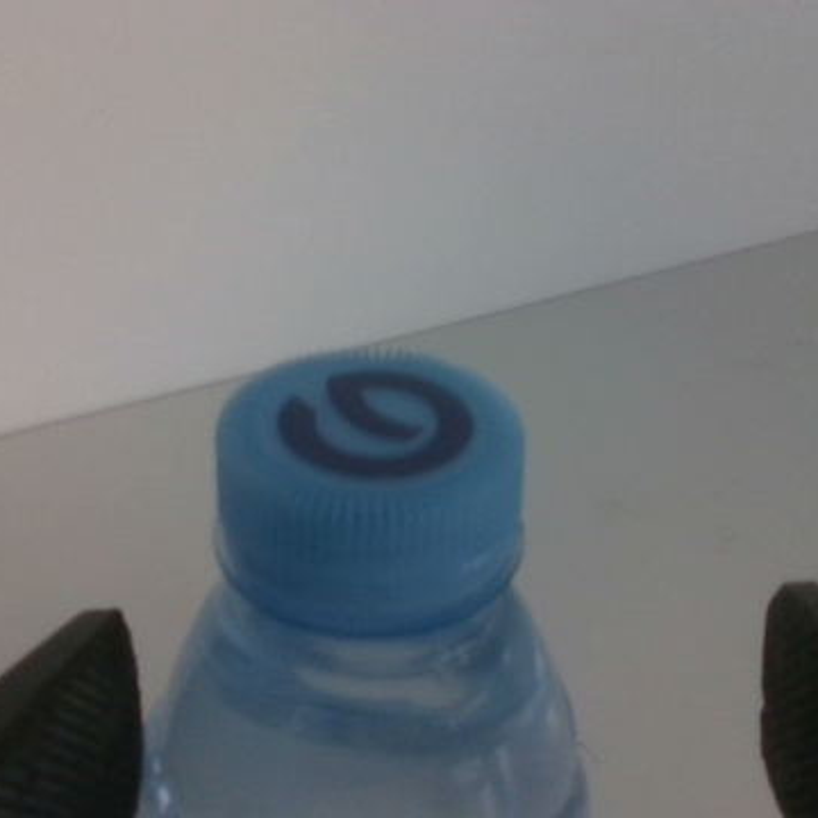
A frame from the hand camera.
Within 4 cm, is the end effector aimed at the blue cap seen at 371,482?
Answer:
no
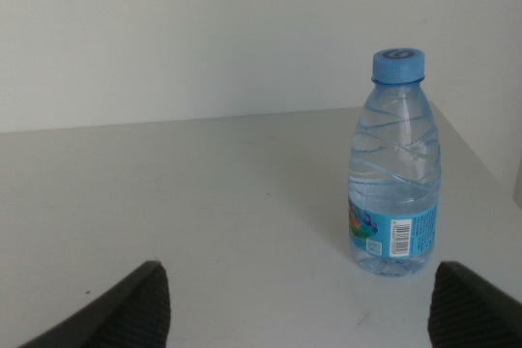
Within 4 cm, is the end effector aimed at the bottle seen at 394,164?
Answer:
no
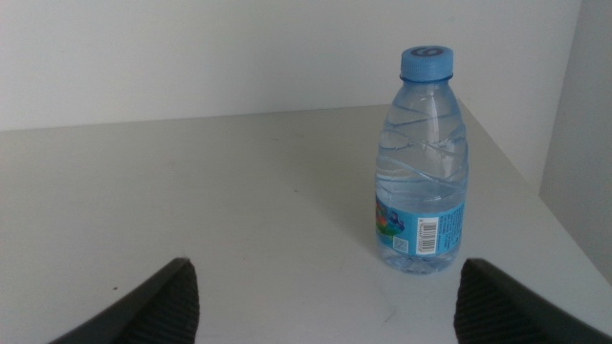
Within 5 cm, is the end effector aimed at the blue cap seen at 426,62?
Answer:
no
